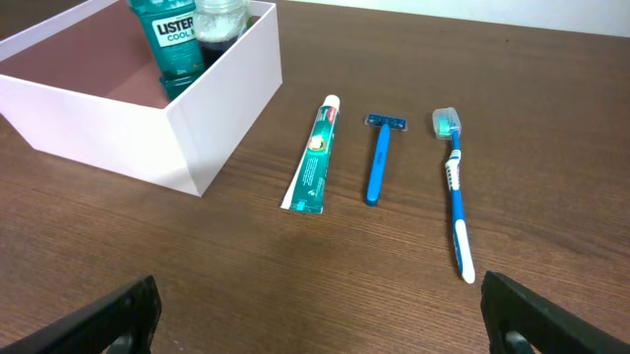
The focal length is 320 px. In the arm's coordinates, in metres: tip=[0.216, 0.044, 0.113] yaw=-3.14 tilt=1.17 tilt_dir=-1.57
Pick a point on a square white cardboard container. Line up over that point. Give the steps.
Square white cardboard container: at (167, 147)
Spot straight below the gripper: below the image
Offset right in the image ~ -0.108 m
Offset up in the image ~ 0.135 m
Image right, in the arm's axes = (cos(yaw), sin(yaw)) = (cos(-3.14), sin(-3.14)) = (-1.000, -0.002)
Image up, in the arm's axes = (-sin(yaw), cos(yaw)) = (0.002, -1.000)
Move = offset right * image right + offset up * image up = -0.108 * (-1.000, -0.002) + 0.135 * (0.002, -1.000) = (0.108, -0.135) m
Goal = tip + move = (0.216, 0.044) + (0.108, -0.135) = (0.324, -0.091) m
Distance to move = sqrt(0.108**2 + (-0.135)**2) = 0.173 m
Lined up before moving (within 0.02 m)? 0.173 >= 0.02, so no
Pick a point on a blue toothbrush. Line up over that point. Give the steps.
Blue toothbrush: at (447, 124)
Spot straight below the gripper: below the image
Offset right in the image ~ 0.136 m
Offset up in the image ~ 0.223 m
Image right, in the arm's axes = (cos(yaw), sin(yaw)) = (cos(-3.14), sin(-3.14)) = (-1.000, -0.002)
Image up, in the arm's axes = (-sin(yaw), cos(yaw)) = (0.002, -1.000)
Move = offset right * image right + offset up * image up = 0.136 * (-1.000, -0.002) + 0.223 * (0.002, -1.000) = (-0.136, -0.223) m
Goal = tip + move = (0.216, 0.044) + (-0.136, -0.223) = (0.080, -0.179) m
Distance to move = sqrt((-0.136)**2 + (-0.223)**2) = 0.261 m
Lined up before moving (within 0.02 m)? 0.261 >= 0.02, so no
